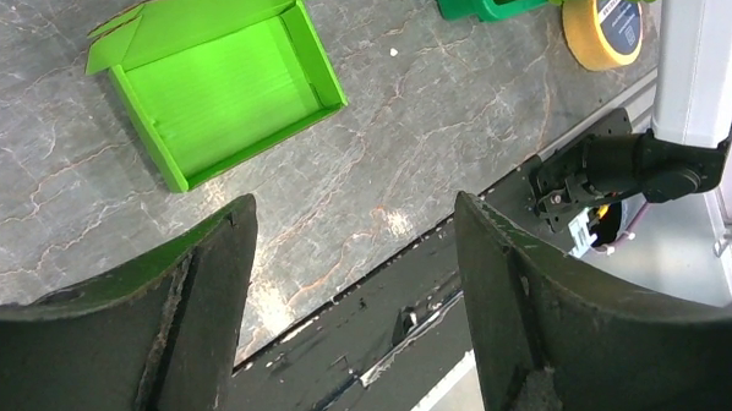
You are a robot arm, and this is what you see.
1. How far sideways must you move the gripper to be aligned with the box seen at <222, 72>?
a. 89 mm to the left
b. 89 mm to the right
a. 89 mm to the left
2. What's the approach distance from the fingertips to the box seen at <222, 72>?
a. 23 mm
b. 84 mm
c. 160 mm
d. 44 mm
c. 160 mm
